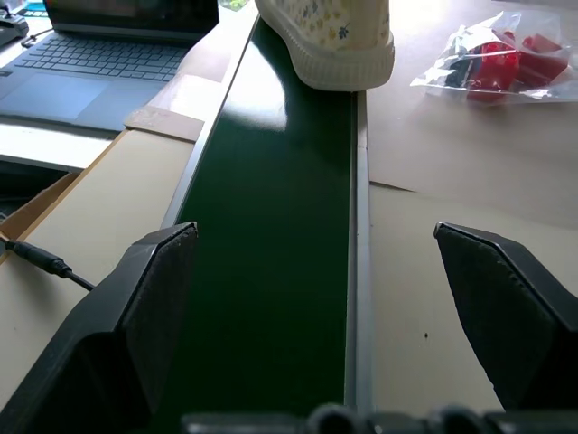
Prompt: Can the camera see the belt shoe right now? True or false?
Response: True.

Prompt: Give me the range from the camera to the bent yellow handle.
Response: This photo doesn't show any bent yellow handle.

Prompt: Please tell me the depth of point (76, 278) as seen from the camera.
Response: I'd estimate 7.1 inches.

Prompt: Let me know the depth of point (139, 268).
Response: Close to 2.8 inches.

